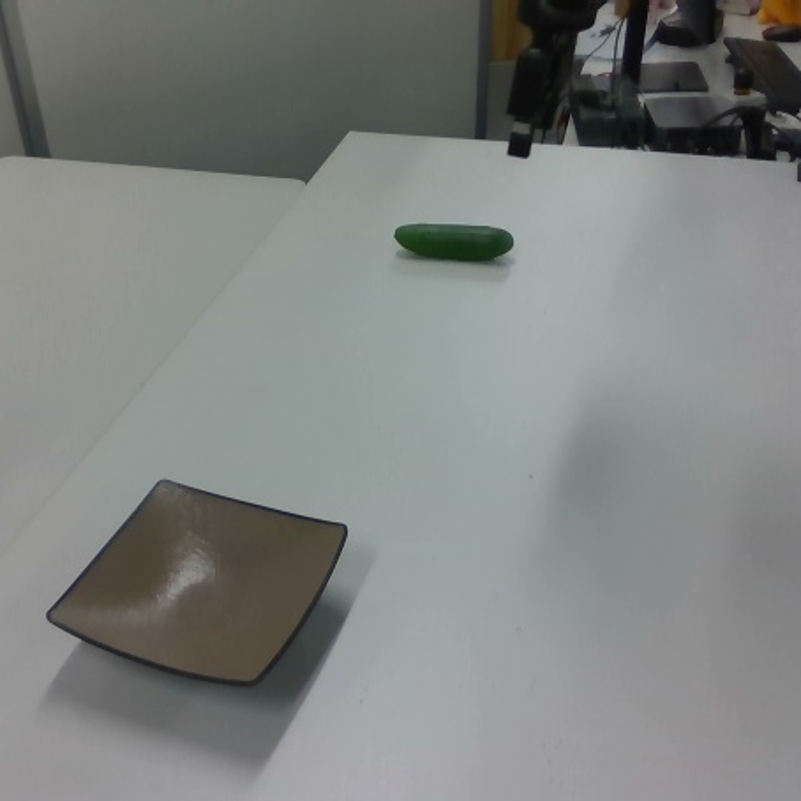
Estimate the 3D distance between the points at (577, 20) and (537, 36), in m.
0.038
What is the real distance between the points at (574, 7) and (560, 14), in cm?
1.3
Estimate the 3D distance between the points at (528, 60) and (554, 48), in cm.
4.4
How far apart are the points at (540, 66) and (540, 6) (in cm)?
5.6
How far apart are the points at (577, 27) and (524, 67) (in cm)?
6.3
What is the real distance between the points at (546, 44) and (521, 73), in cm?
3.9
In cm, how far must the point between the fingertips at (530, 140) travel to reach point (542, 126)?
4.4
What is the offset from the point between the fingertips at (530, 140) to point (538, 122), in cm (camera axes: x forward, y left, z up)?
3.1, -1.6, 2.6
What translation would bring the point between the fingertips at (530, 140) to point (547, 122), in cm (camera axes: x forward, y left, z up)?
2.7, -2.4, 2.5
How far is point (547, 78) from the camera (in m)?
1.022
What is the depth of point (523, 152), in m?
1.039
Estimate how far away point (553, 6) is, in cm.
97.6
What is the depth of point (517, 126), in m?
1.027
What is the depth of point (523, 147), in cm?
103.5
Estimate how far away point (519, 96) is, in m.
1.020
